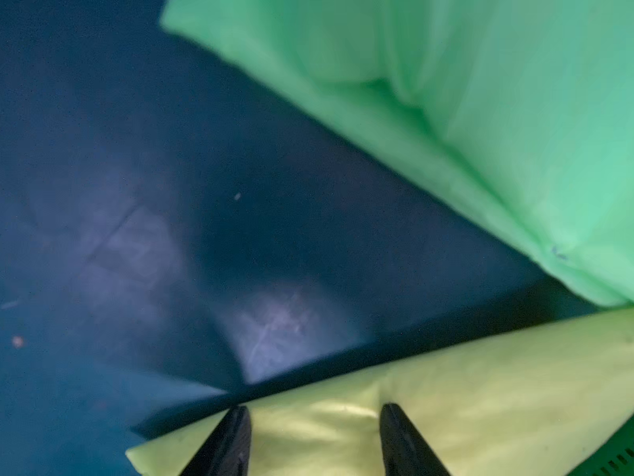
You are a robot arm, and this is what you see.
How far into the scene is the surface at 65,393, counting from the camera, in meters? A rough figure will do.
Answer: 0.08m.
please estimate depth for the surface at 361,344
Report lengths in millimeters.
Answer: 99mm.
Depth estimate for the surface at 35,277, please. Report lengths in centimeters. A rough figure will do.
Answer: 6cm.
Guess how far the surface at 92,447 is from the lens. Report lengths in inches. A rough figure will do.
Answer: 4in.
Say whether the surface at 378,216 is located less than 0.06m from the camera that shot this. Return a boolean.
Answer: False
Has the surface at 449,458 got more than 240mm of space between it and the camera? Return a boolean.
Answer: False
